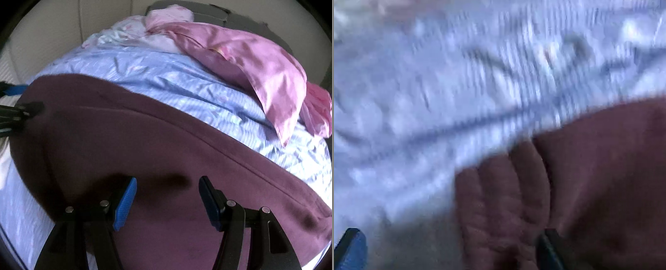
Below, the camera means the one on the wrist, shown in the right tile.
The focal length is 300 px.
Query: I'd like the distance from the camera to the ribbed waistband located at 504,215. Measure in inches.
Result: Approximately 5.6 in.
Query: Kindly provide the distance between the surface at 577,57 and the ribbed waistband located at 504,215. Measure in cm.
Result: Approximately 19.6 cm.
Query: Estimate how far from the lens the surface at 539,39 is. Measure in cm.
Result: Approximately 30.2 cm.
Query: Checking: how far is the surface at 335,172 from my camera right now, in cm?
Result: Approximately 28.4 cm.
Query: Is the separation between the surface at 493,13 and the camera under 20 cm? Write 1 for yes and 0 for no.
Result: 0
